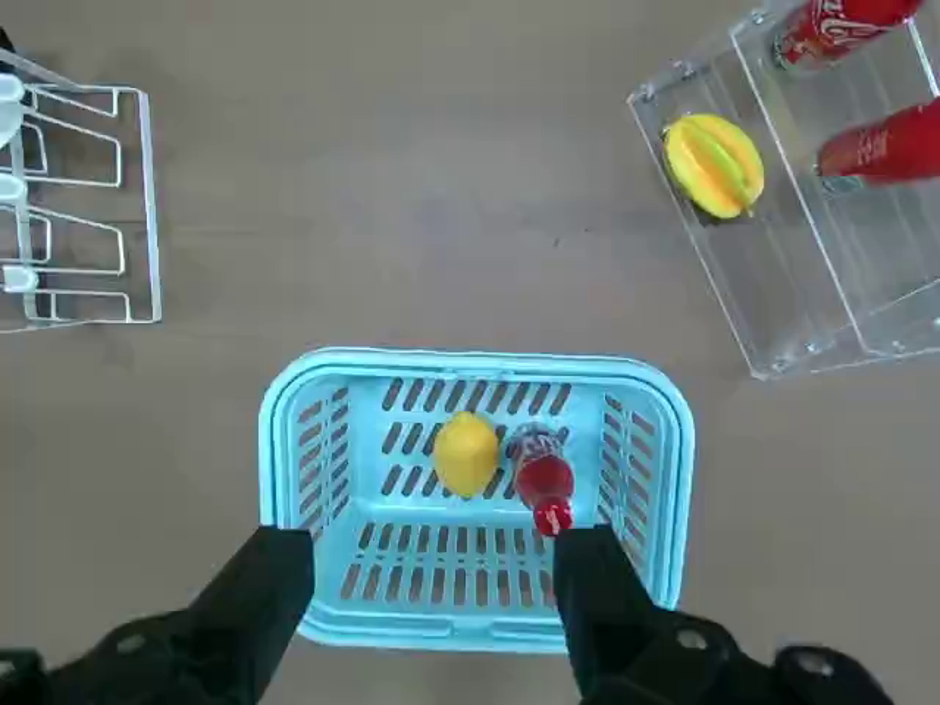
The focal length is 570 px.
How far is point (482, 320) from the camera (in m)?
0.582
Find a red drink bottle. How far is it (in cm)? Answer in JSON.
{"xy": [541, 476], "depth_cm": 47.0}
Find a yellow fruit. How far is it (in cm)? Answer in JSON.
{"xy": [466, 453], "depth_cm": 54.7}
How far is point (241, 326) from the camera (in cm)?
58.5
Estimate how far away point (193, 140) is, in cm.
55.7
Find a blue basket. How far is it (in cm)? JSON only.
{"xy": [648, 441], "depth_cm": 46.2}
